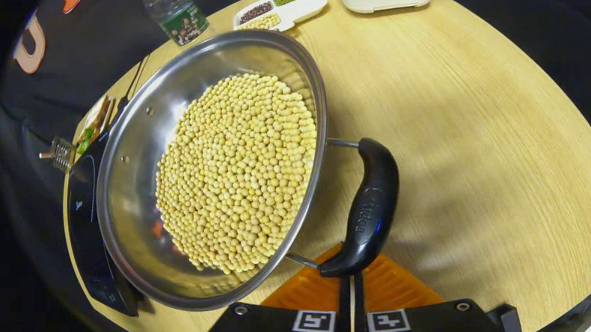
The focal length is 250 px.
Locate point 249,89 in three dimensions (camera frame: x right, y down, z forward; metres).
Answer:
(-0.049, -0.085, 0.227)

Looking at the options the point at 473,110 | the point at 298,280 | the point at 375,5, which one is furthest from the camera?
the point at 375,5

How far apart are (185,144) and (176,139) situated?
0.067 ft

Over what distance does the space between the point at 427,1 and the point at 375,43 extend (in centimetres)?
11.1

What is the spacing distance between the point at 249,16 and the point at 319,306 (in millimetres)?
440

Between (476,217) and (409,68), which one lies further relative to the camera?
(409,68)

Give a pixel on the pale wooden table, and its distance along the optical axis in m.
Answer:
[495, 116], 0.141 m

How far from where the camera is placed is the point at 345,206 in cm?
17.2

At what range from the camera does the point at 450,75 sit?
169 mm

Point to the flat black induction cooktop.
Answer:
(80, 206)

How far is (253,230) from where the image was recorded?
0.179m

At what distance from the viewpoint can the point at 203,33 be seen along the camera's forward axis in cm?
27.2

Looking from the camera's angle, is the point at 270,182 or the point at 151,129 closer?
the point at 270,182

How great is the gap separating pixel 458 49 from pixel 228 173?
0.268 m

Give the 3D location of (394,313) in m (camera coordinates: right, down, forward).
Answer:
(0.031, 0.061, 0.065)

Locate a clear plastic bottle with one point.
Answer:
(172,11)

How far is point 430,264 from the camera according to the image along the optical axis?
0.131 metres

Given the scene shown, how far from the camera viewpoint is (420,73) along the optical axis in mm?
183

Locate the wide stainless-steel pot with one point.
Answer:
[136, 168]

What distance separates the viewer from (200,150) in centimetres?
23.7

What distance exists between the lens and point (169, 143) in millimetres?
265
